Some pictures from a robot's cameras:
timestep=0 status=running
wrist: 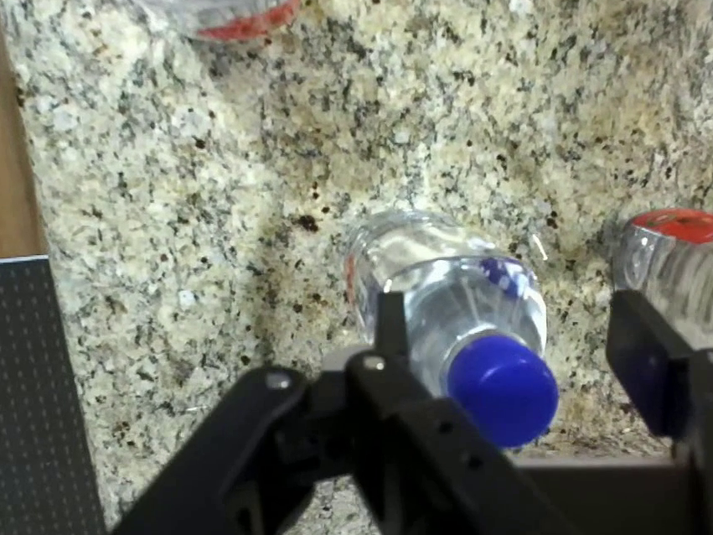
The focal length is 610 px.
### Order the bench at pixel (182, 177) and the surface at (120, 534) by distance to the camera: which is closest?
In the comparison between the bench at pixel (182, 177) and the surface at (120, 534), the closer to the camera is the surface at (120, 534).

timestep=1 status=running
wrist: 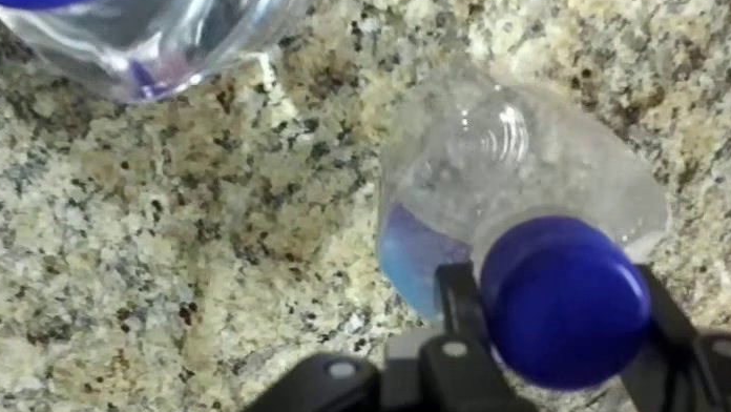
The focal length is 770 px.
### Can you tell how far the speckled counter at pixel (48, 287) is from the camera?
Seen from the camera, the speckled counter at pixel (48, 287) lies at a depth of 33.7 cm.

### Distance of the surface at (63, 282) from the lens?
The distance between the lens and the surface at (63, 282) is 33.6 cm.

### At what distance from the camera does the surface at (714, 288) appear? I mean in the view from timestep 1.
The range from the camera to the surface at (714, 288) is 32.3 cm.

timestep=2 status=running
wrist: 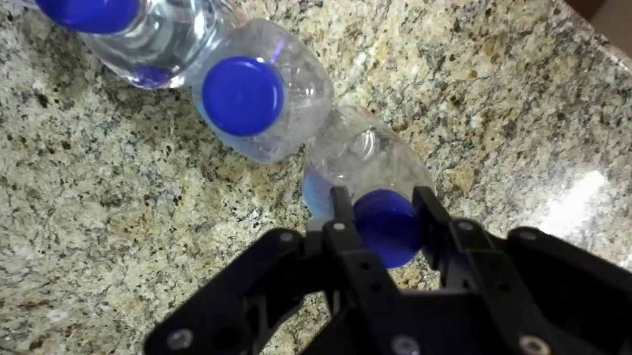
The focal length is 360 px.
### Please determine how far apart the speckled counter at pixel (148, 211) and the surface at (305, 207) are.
The surface at (305, 207) lies at a distance from the speckled counter at pixel (148, 211) of about 14.6 cm.

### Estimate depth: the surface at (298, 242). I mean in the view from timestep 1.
The camera sees the surface at (298, 242) at a depth of 32.7 cm.

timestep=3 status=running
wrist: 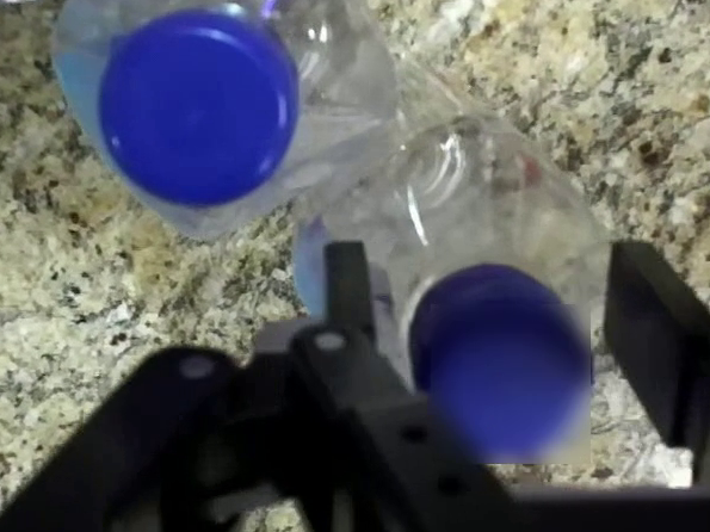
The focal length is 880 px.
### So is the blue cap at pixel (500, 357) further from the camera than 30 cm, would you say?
No

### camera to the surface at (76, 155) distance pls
The image puts the surface at (76, 155) at a depth of 30.9 cm.

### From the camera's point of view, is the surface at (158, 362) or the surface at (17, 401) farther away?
Of the surface at (17, 401) and the surface at (158, 362), the more distant from the viewpoint is the surface at (17, 401).

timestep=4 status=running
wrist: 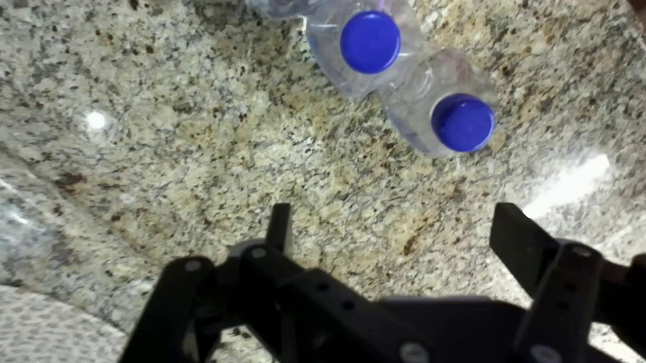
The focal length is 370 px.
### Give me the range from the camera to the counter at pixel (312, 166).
The counter at pixel (312, 166) is at a depth of 40.1 cm.

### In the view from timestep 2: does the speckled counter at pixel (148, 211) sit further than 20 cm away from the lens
Yes

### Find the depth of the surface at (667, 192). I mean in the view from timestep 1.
The distance between the lens and the surface at (667, 192) is 31.3 cm.

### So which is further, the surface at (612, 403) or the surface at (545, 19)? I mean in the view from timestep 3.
As for the surface at (612, 403) and the surface at (545, 19), the farther away is the surface at (612, 403).

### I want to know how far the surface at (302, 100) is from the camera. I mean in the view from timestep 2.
The surface at (302, 100) appears at a camera distance of 16.9 cm.

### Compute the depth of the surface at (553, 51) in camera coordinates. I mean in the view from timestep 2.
The image puts the surface at (553, 51) at a depth of 29.7 cm.

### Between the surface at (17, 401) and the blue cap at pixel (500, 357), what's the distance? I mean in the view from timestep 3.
The 3D distance between the surface at (17, 401) and the blue cap at pixel (500, 357) comes to 24.7 cm.

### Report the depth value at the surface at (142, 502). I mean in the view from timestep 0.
Measured from the camera, the surface at (142, 502) is 8.8 cm away.

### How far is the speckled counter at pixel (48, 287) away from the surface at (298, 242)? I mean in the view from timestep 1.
The 3D distance between the speckled counter at pixel (48, 287) and the surface at (298, 242) comes to 10.9 cm.

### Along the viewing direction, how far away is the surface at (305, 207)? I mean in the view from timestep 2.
The z-distance from the camera to the surface at (305, 207) is 33.4 cm.

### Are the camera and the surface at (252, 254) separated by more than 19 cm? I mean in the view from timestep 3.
Yes

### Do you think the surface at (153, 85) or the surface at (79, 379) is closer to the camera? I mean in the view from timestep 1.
Depth-wise, of the surface at (153, 85) and the surface at (79, 379), the nearer is the surface at (153, 85).

